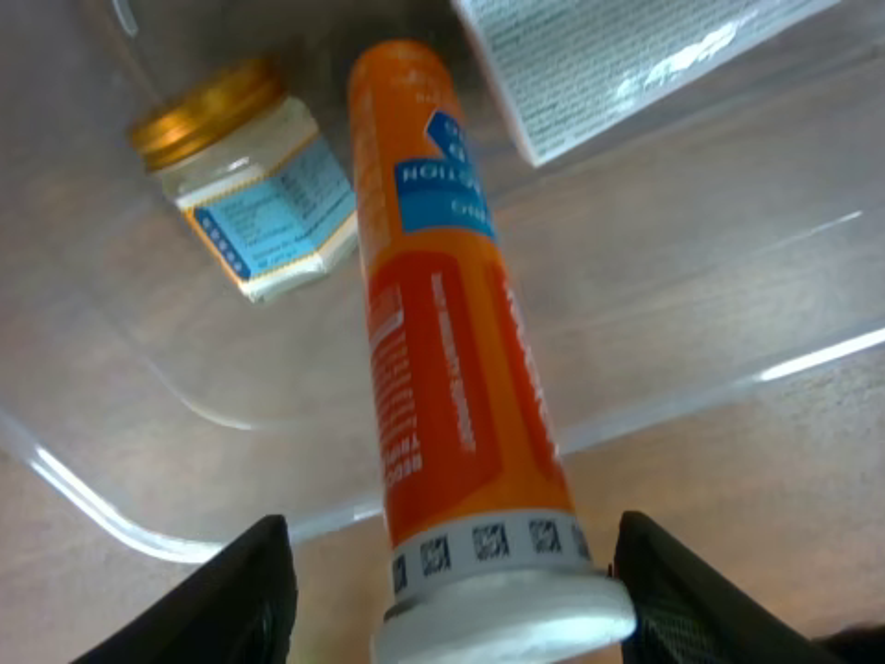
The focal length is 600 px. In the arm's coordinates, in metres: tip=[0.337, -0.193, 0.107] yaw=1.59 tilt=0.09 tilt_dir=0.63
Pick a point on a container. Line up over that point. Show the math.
Container: at (795, 220)
Where the gripper would land: (439, 256)
Offset right in the image: about 0.118 m
Offset up in the image: about 0.012 m
Image right, in the arm's axes = (cos(yaw), sin(yaw)) = (cos(1.59), sin(1.59)) = (-0.019, 1.000)
Image up, in the arm's axes = (-sin(yaw), cos(yaw)) = (-1.000, -0.019)
Move = offset right * image right + offset up * image up = 0.118 * (-0.019, 1.000) + 0.012 * (-1.000, -0.019) = (-0.014, 0.118) m
New position = tip + move = (0.337, -0.193) + (-0.014, 0.118) = (0.323, -0.075) m
Distance to move = sqrt((-0.014)^2 + 0.118^2) = 0.119 m
Lined up to begin with (within 0.02 m)? 0.119 >= 0.02, so no
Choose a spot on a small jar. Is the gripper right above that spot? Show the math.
Small jar: at (242, 165)
Where the gripper would land: (439, 256)
Offset right in the image: about -0.044 m
Offset up in the image: about 0.043 m
Image right, in the arm's axes = (cos(yaw), sin(yaw)) = (cos(1.59), sin(1.59)) = (-0.019, 1.000)
Image up, in the arm's axes = (-sin(yaw), cos(yaw)) = (-1.000, -0.019)
Move = offset right * image right + offset up * image up = -0.044 * (-0.019, 1.000) + 0.043 * (-1.000, -0.019) = (-0.042, -0.045) m
New position = tip + move = (0.337, -0.193) + (-0.042, -0.045) = (0.295, -0.238) m
Distance to move = sqrt((-0.042)^2 + (-0.045)^2) = 0.062 m
Lined up (within 0.02 m)? 0.062 >= 0.02, so no
